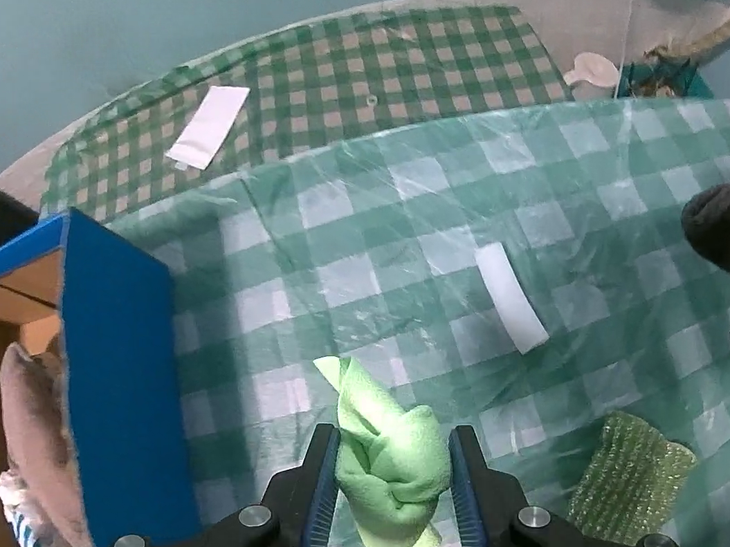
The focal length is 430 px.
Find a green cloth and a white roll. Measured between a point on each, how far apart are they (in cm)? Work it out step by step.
Green cloth: at (391, 462), depth ≈ 10.9 cm
White roll: at (510, 300), depth ≈ 25.1 cm
Difference in the image plane ≈ 8.9 cm
Depth difference = 25.1 − 10.9 = 14.2 cm
Distance = √(difference in the image plane² + depth difference²) = √(8.9² + 14.2²) = 16.8 cm
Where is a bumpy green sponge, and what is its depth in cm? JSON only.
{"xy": [630, 469], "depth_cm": 21.6}
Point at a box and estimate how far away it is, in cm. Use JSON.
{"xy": [117, 359], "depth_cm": 20.1}
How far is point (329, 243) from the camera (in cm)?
27.8
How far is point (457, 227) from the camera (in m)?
0.273
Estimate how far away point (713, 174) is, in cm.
26.7
